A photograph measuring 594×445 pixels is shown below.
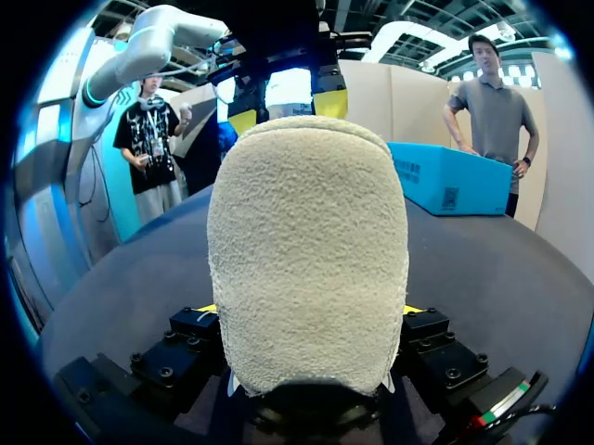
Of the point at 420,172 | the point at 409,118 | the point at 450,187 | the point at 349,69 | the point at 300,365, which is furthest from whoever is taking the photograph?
the point at 409,118

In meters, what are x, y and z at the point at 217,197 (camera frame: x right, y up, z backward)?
(-0.032, 0.011, -0.062)

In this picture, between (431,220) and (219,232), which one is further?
(431,220)

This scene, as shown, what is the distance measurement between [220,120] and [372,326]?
1999 millimetres

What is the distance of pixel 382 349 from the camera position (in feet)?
0.180

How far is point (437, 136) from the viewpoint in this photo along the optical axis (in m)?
1.697

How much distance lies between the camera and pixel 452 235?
0.863 feet

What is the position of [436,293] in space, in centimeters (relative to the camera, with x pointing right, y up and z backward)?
(12.5, -6.5, -15.6)

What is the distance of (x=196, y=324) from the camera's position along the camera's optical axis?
65 mm

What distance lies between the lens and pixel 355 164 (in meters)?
0.057

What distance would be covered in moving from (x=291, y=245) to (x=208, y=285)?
171 millimetres

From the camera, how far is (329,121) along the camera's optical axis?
61mm

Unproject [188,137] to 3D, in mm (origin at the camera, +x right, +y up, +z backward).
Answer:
(-1219, 905, -1530)

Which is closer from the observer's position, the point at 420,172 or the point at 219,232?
the point at 219,232

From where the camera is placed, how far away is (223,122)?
1.529 meters

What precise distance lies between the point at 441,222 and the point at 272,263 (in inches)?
14.41

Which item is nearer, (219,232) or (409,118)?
(219,232)

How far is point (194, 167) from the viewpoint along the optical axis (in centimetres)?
172.0

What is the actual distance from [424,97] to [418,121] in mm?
330

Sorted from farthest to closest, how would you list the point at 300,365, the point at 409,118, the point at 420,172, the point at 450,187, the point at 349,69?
the point at 409,118 → the point at 349,69 → the point at 420,172 → the point at 450,187 → the point at 300,365

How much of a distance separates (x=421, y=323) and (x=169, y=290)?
0.740 ft

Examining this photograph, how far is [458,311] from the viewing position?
0.129 meters

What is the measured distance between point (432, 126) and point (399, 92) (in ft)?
1.730
